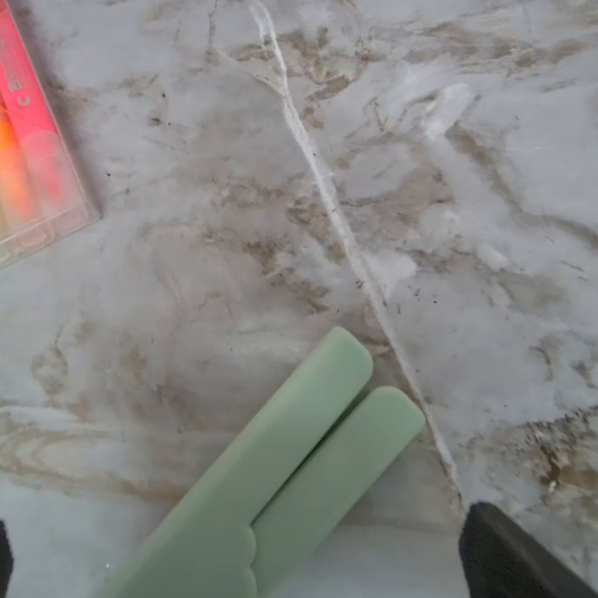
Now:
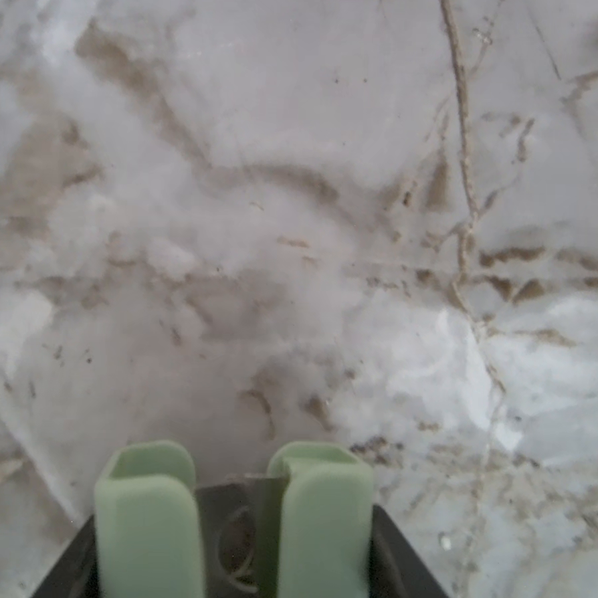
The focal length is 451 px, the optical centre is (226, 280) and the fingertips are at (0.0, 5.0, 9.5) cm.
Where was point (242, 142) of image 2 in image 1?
[543, 202]
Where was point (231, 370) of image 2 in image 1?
[525, 332]
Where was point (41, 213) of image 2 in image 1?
[416, 214]
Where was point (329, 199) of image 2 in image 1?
out of view
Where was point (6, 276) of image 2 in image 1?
[391, 243]
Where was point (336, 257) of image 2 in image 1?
out of view
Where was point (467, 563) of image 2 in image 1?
out of view
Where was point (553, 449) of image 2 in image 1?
out of view
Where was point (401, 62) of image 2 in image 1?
out of view
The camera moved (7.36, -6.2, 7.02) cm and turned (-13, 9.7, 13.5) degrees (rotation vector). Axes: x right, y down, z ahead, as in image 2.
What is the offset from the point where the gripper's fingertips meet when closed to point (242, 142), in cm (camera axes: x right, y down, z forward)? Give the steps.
In image 1: (543, 202)
Lens distortion: small
Without the rotation = (543, 202) rotated by (13, -9.7, -13.5) degrees = (424, 40)
Parallax in x = 424 - 242 = 182 px
Pixels from centre = 424 - 226 = 198 px
Depth = (focal length · move right - pixels from centre · move ahead) / parallax = (451 · 7.36 - 198 · 7.02) / 182 = (3319.36 - 1389.96) / 182 = 1929.4 / 182 = 10.6 cm
Right of the camera ≈ 0.4 cm
Down from the camera ≈ -3.0 cm
Offset = (right, down, depth) - fingertips = (0.4, -3.0, 10.6) - (0.0, 5.0, 9.5) = (0.4, -8.0, 1.1) cm
Would the fingertips close on that exact spot? no
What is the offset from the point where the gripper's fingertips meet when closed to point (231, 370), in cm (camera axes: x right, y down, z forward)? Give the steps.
In image 1: (525, 332)
Lens distortion: small
Without the rotation = (525, 332) rotated by (13, -9.7, -13.5) degrees = (421, 172)
Parallax in y = 172 - 370 = -198 px
Pixels from centre = 172 - 280 = -108 px
Depth = (focal length · move down - pixels from centre · move ahead) / parallax = (451 · (-6.2) - (-108) · 7.02) / (-198) = (-2796.2 - (-758.16)) / (-198) = -2038.04 / (-198) = 10.3 cm
Right of the camera ≈ 0.1 cm
Down from the camera ≈ 1.9 cm
Offset = (right, down, depth) - fingertips = (0.1, 1.9, 10.3) - (0.0, 5.0, 9.5) = (0.1, -3.1, 0.8) cm
Would the fingertips close on that exact spot? no
